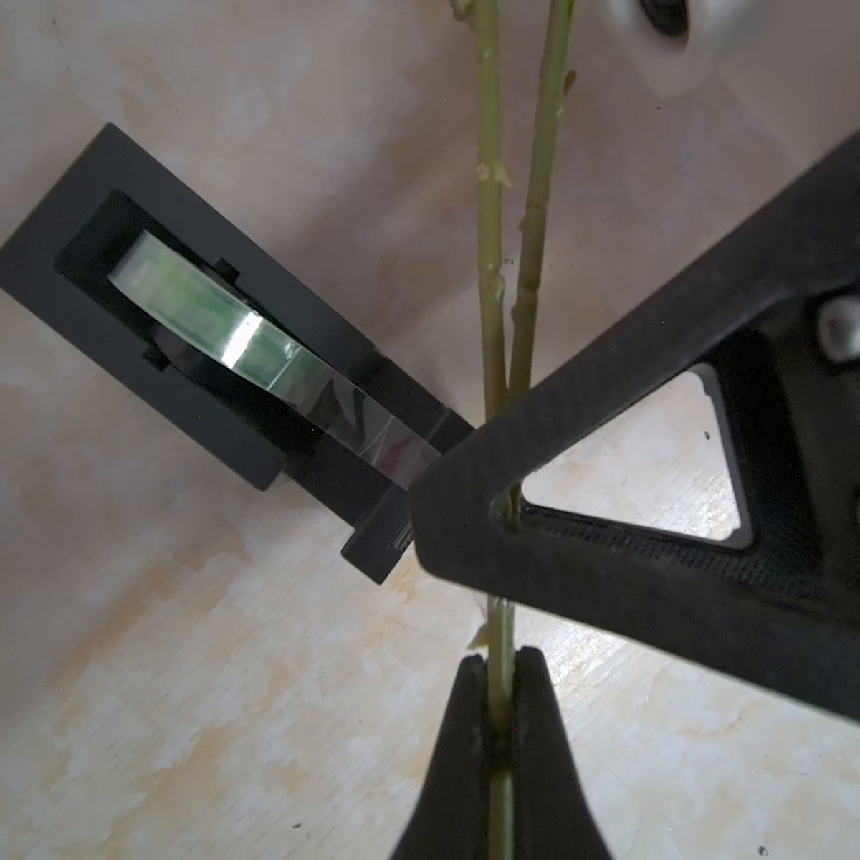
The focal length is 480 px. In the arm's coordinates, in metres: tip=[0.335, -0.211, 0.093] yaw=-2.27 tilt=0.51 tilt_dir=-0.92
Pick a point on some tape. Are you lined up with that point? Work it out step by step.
Tape: at (202, 313)
Spot straight below the gripper: (464, 569)
Offset right in the image: about -0.060 m
Offset up in the image: about 0.071 m
Image right, in the arm's axes = (cos(yaw), sin(yaw)) = (cos(-2.27), sin(-2.27)) = (-0.644, -0.765)
Image up, in the arm's axes = (-sin(yaw), cos(yaw)) = (0.765, -0.644)
Move = offset right * image right + offset up * image up = -0.060 * (-0.644, -0.765) + 0.071 * (0.765, -0.644) = (0.093, 0.000) m
Target = tip + move = (0.335, -0.211) + (0.093, 0.000) = (0.428, -0.211) m
Length of the move = sqrt(0.093^2 + 0.000^2) = 0.093 m
Lined up (within 0.02 m)? 0.093 >= 0.02, so no
